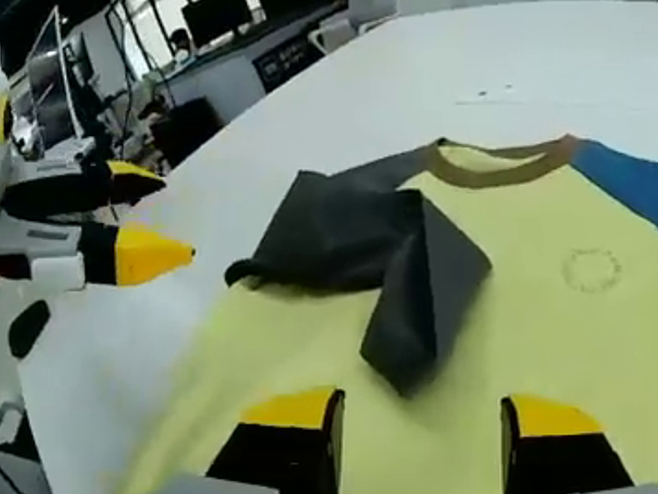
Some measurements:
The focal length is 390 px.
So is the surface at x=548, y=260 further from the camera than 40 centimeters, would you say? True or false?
False.

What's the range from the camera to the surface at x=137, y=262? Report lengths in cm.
About 19.9 centimeters.

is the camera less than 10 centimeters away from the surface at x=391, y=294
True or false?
False.

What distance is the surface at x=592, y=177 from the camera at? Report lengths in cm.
Roughly 22.9 centimeters.

